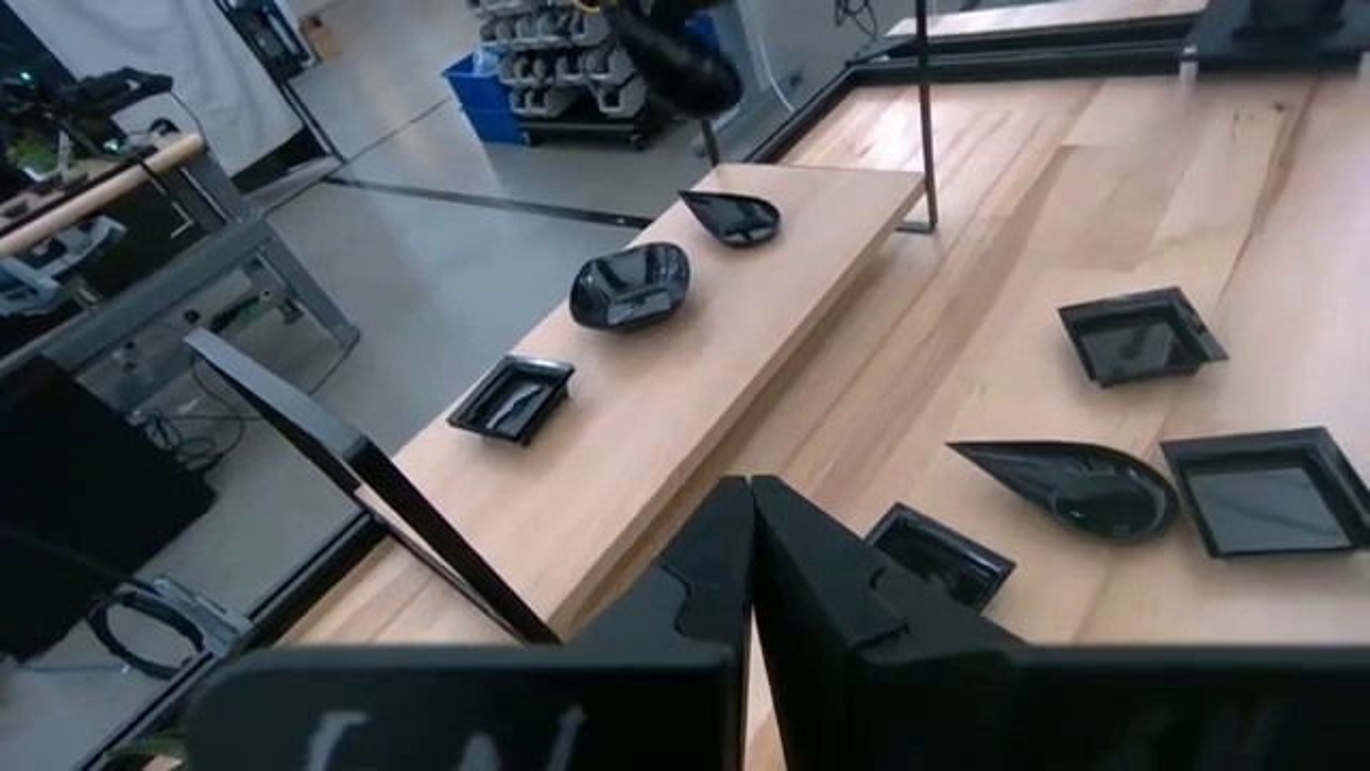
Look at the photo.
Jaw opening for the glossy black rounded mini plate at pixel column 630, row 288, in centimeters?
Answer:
9.1 centimeters.
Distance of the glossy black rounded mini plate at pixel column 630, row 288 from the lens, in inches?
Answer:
19.0 inches.
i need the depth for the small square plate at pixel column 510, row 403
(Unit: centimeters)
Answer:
44.0 centimeters.
